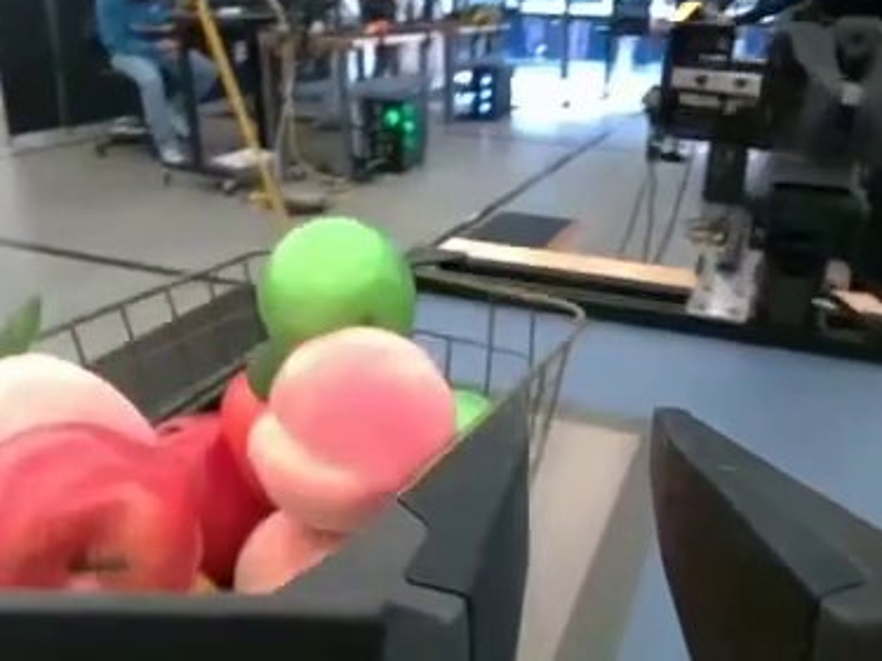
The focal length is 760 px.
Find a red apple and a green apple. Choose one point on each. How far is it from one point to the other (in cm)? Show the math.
Red apple: at (64, 513), depth ≈ 23.4 cm
Green apple: at (335, 285), depth ≈ 36.7 cm
Offset across the image ≈ 9.3 cm
Depth offset = 36.7 − 23.4 = 13.3 cm
Distance = √(offset across the image² + depth offset²) = √(9.3² + 13.3²) = 16.2 cm
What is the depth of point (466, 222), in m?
3.500
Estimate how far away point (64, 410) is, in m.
0.284
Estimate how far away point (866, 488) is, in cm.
47.5
